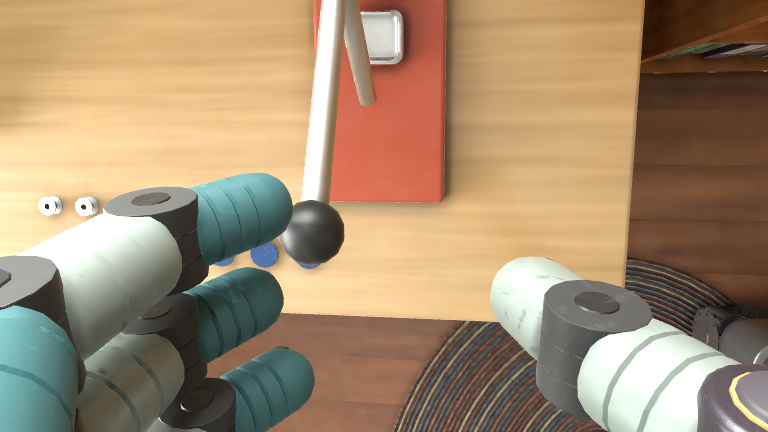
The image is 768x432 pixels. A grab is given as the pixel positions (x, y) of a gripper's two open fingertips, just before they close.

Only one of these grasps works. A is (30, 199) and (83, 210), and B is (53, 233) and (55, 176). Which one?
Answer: B

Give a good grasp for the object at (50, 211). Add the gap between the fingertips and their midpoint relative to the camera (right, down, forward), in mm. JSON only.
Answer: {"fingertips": [[48, 187], [58, 222]], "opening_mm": 41, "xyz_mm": [-378, -12, 608]}

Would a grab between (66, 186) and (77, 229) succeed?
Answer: No

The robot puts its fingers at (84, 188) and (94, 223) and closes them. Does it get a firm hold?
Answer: Yes

